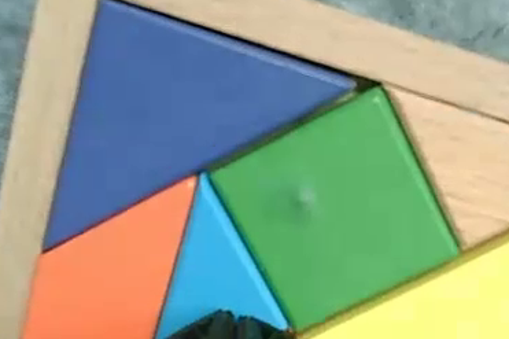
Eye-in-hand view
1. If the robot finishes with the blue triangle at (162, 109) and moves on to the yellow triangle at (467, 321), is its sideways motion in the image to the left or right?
right
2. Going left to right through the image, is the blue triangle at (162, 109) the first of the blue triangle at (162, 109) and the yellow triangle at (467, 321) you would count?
yes
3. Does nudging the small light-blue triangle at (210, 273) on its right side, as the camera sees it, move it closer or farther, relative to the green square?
farther
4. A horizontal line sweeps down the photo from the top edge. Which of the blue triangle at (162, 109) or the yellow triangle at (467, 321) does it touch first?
the blue triangle
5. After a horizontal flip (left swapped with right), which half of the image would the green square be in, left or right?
left
